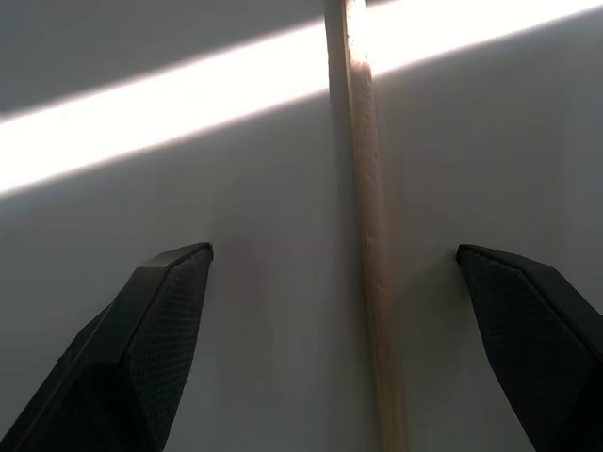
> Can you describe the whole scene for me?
The view looks at a smooth grey surface with a bright white streak of light slanting across the upper part. A slender tan stick runs from the top edge to the bottom edge, a little right of the middle. Dark, textured gripper fingers reach in from the lower left and lower right.
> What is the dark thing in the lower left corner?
It's a black gripper finger with a textured inner face.
> The lone wooden chopstick at (370, 236) to the point at (103, 124), how far?
0.088 meters.
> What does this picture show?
A thin, light-brown wooden stick lies on a plain grey surface between two black gripper fingers, with a bright band of light crossing behind it.
> Report the depth value at the point at (435, 234).
0.102 meters.
> Compute the depth of the lone wooden chopstick at (370, 236) in camera coordinates.
0.102 meters.
